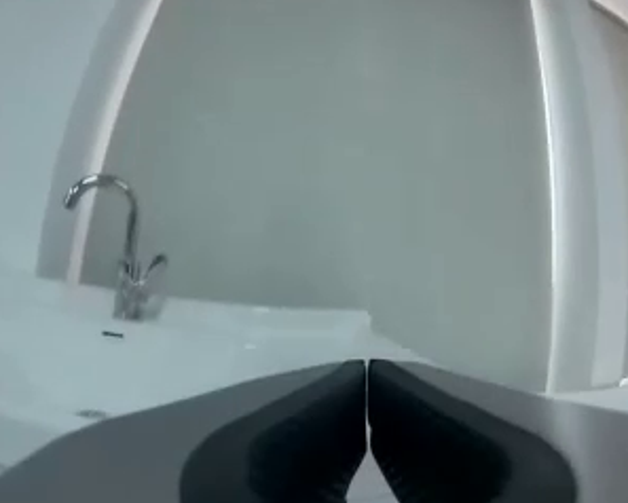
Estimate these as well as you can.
The surface at (x=557, y=339) is at a depth of 95.9 centimetres.
Along the camera's viewing axis, the surface at (x=358, y=208) is 89.2 centimetres out.
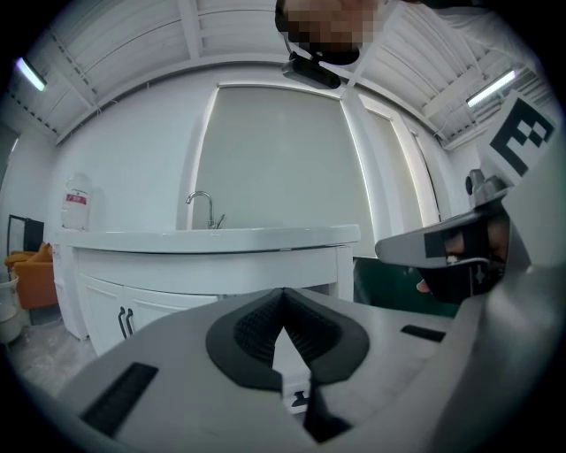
The faucet @ (x=210, y=209) is at a depth of 66.6 centimetres.
Along the camera's viewing axis, the surface at (x=300, y=247) is 29.9 centimetres out.
